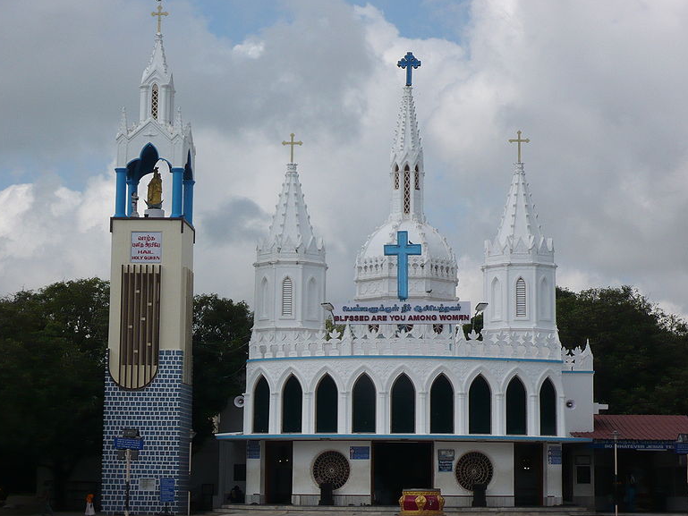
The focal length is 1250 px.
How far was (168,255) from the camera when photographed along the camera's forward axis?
198 feet

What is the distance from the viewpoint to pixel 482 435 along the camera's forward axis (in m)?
57.6

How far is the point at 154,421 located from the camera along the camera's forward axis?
5861cm

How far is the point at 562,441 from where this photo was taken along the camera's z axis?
5842cm

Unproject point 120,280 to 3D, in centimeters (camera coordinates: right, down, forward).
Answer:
(-1075, 108, 6014)

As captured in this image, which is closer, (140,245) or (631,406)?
(140,245)

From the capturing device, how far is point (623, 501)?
62221mm

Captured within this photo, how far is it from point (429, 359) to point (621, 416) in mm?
12271

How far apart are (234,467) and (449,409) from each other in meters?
14.0

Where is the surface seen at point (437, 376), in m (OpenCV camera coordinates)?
(4.36, 5.48, 58.02)

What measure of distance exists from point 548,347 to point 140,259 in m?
20.1

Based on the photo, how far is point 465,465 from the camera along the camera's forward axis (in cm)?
5805

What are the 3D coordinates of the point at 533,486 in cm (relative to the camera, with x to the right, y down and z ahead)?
(913, 1103, 6020)

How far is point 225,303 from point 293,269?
8.36 meters

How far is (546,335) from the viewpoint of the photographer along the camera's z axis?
205 feet

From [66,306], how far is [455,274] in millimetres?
21707

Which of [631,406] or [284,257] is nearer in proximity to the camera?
[284,257]

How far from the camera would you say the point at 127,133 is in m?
61.9

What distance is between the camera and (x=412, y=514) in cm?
4955

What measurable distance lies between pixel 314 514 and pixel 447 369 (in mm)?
9438
